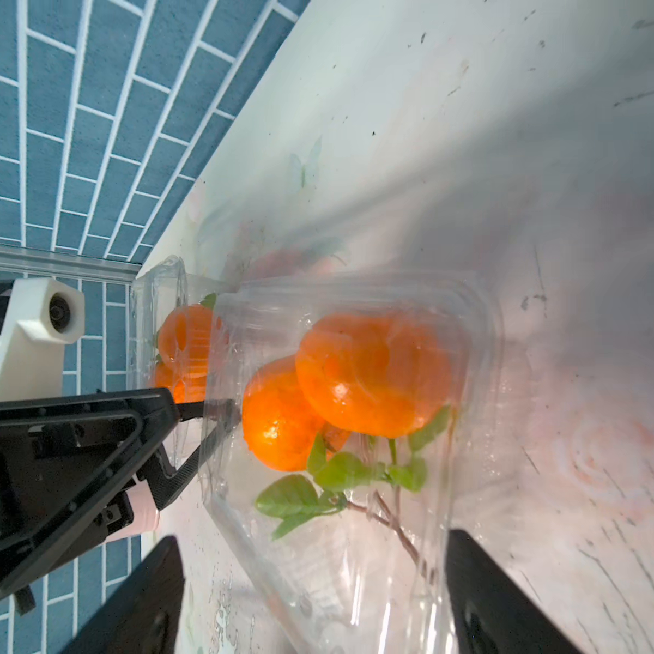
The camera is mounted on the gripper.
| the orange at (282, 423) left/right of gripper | left |
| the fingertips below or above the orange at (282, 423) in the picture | below |
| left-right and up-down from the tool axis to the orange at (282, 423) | 1 cm left, 2 cm down |
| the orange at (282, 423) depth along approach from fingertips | 7 cm |
